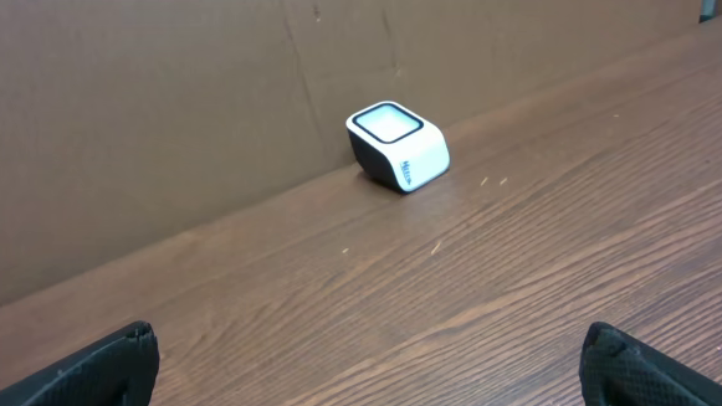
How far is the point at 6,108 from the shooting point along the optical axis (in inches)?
19.44

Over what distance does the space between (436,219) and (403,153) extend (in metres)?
0.100

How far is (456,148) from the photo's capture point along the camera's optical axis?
602 mm

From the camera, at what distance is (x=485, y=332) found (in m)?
0.304

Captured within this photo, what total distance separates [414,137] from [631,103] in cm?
33.2

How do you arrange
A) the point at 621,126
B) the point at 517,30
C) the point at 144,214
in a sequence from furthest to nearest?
the point at 517,30 > the point at 144,214 > the point at 621,126

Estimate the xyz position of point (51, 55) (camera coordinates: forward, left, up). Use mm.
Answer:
(488, 378, 181)

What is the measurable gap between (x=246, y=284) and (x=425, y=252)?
0.646ft

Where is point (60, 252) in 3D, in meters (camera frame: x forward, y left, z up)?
(0.575, 0.432, -0.071)

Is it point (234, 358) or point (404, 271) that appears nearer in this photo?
point (234, 358)

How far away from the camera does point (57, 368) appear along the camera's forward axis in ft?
0.223

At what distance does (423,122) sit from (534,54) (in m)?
0.315

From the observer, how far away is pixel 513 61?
2.276 ft

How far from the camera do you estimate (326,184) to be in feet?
2.017

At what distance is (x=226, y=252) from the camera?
0.516m

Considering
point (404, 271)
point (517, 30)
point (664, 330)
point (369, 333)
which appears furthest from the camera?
point (517, 30)

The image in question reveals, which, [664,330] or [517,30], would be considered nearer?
[664,330]

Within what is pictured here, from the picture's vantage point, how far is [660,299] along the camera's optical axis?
287 millimetres

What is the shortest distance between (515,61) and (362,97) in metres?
0.283

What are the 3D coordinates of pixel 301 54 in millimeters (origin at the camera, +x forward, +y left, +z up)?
(580, 86, 215)

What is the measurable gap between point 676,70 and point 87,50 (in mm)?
859

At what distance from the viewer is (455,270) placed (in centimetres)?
37.3

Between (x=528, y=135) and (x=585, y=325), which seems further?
(x=528, y=135)
